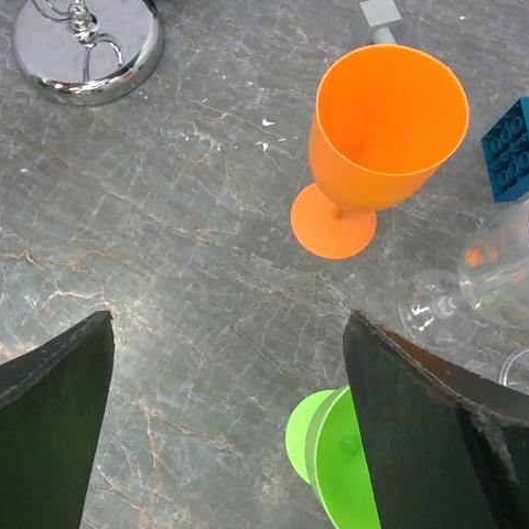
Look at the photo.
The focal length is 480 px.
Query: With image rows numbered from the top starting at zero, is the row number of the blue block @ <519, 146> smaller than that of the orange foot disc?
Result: Yes.
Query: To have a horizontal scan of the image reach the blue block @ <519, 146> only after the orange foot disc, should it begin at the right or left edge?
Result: Left.
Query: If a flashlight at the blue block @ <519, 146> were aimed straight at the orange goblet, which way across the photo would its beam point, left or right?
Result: Left.
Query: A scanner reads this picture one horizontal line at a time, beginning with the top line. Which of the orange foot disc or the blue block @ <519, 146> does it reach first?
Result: The blue block.
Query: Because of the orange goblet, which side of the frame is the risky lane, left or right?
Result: Right.
